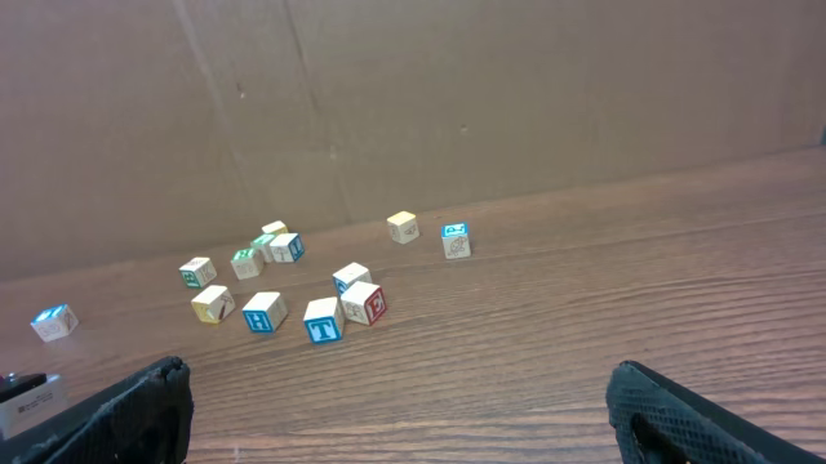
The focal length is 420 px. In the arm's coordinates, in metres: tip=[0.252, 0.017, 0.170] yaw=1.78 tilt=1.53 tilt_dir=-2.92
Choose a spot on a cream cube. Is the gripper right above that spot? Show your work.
Cream cube: at (213, 303)
Spot straight below the gripper: below the picture
Error right in the picture ≈ -0.262 m
Error up in the picture ≈ 0.309 m
Picture right, in the arm's axes = (cos(yaw), sin(yaw)) = (cos(1.78), sin(1.78)) = (-0.208, 0.978)
Picture up, in the arm's axes = (-sin(yaw), cos(yaw)) = (-0.978, -0.208)
Move = error right × picture right + error up × picture up = -0.262 × (-0.208, 0.978) + 0.309 × (-0.978, -0.208) = (-0.248, -0.321) m
Target = tip + move = (0.252, 0.017) + (-0.248, -0.321) = (0.004, -0.304) m
Distance to move = √((-0.248)² + (-0.321)²) = 0.406 m
Lined up (within 0.02 m)? 0.406 ≥ 0.02, so no
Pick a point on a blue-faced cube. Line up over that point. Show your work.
Blue-faced cube: at (323, 316)
Spot straight below the gripper: below the picture
Error right in the picture ≈ -0.118 m
Error up in the picture ≈ 0.245 m
Picture right, in the arm's axes = (cos(yaw), sin(yaw)) = (cos(1.78), sin(1.78)) = (-0.208, 0.978)
Picture up, in the arm's axes = (-sin(yaw), cos(yaw)) = (-0.978, -0.208)
Move = error right × picture right + error up × picture up = -0.118 × (-0.208, 0.978) + 0.245 × (-0.978, -0.208) = (-0.215, -0.166) m
Target = tip + move = (0.252, 0.017) + (-0.215, -0.166) = (0.037, -0.149) m
Distance to move = √((-0.215)² + (-0.166)²) = 0.272 m
Lined up before the move (within 0.02 m)? 0.272 ≥ 0.02, so no
